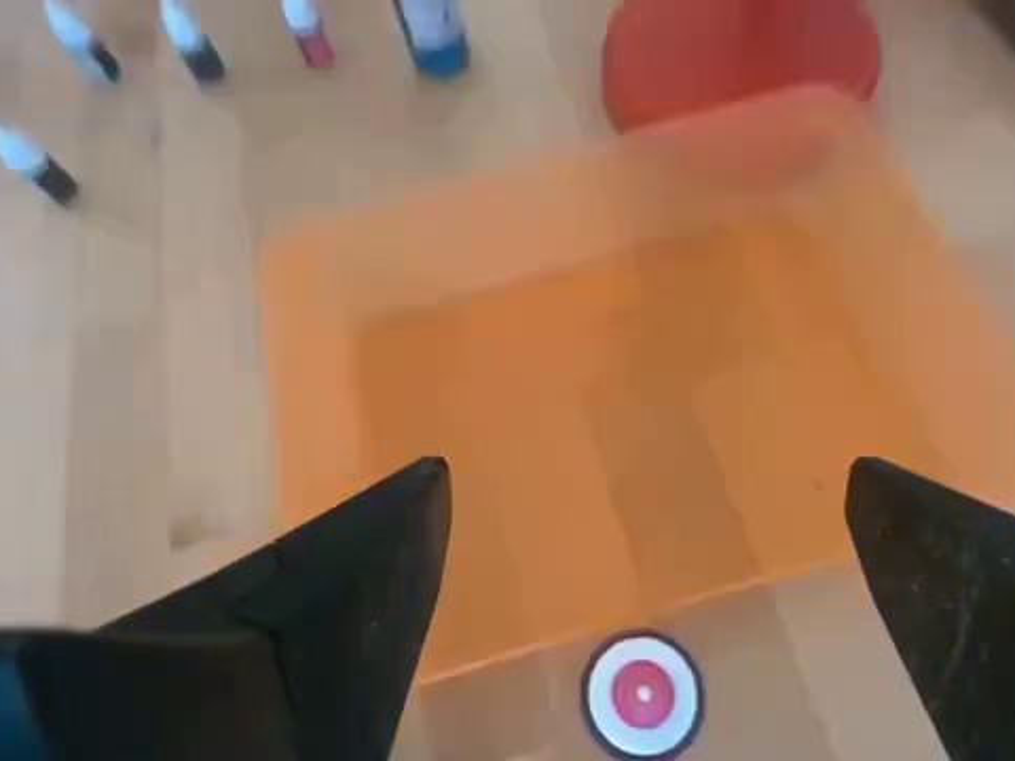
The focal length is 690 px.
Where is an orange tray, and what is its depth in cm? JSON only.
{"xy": [635, 402], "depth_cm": 30.3}
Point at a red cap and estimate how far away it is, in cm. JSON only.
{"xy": [641, 694], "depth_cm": 25.0}
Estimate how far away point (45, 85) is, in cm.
40.9
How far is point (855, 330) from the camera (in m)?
0.312
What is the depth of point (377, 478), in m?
0.294
